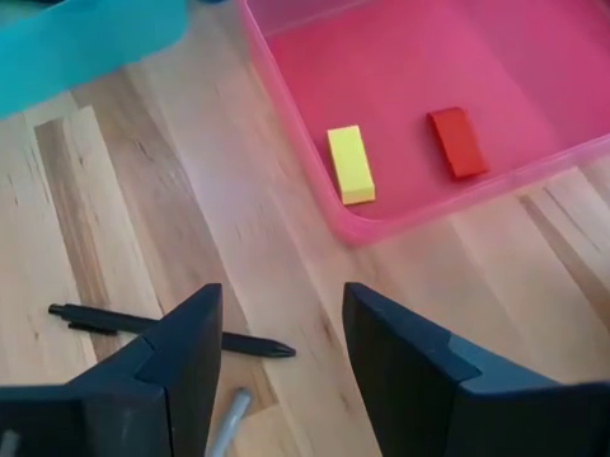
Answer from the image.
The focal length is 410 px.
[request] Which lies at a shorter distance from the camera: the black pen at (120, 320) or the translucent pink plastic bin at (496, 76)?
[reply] The black pen
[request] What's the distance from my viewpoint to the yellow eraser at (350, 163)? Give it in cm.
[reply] Approx. 25.5cm
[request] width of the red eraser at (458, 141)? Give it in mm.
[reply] Approx. 23mm
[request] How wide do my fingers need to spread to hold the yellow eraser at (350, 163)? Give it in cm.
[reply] Approx. 2.1cm
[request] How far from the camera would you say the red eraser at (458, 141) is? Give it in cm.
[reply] Approx. 25.4cm
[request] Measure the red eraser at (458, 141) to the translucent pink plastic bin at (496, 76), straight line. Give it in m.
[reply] Approx. 0.064m
